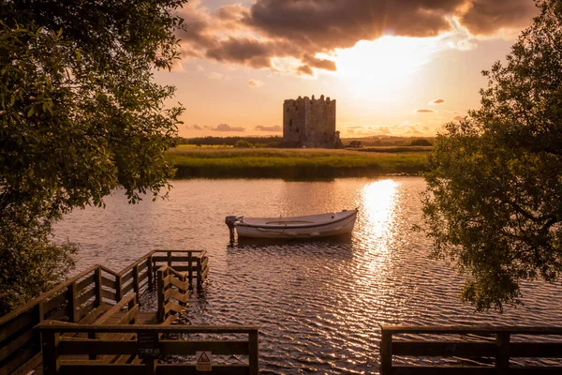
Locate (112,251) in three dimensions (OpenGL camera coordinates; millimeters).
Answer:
(-12533, -4783, -31391)

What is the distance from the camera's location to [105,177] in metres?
11.6

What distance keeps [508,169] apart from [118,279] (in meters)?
14.7

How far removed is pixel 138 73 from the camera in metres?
16.2

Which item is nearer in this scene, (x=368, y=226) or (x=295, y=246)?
(x=295, y=246)

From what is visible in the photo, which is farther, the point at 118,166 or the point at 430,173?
the point at 430,173

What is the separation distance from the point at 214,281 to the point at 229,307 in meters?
4.58

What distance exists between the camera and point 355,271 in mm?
27109

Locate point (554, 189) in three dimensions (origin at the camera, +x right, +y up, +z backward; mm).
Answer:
(7888, -67, -12125)

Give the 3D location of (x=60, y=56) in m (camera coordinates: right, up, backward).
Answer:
(-4.94, 2.92, -9.42)

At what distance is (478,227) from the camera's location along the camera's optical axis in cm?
1373

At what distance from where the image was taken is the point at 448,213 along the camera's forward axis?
48.9 ft

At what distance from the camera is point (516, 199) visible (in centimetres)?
1341

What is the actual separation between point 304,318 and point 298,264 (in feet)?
31.9

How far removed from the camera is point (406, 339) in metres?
16.7

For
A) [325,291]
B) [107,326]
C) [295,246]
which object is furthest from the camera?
[295,246]

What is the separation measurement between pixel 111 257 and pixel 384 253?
65.6 ft

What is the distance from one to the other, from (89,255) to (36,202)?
17.2 m

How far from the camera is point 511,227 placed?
13953 millimetres

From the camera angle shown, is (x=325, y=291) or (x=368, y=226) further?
(x=368, y=226)

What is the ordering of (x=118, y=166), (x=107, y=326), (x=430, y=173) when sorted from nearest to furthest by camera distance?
(x=107, y=326) < (x=118, y=166) < (x=430, y=173)

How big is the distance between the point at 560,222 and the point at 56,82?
14.5m

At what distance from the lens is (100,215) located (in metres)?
47.2
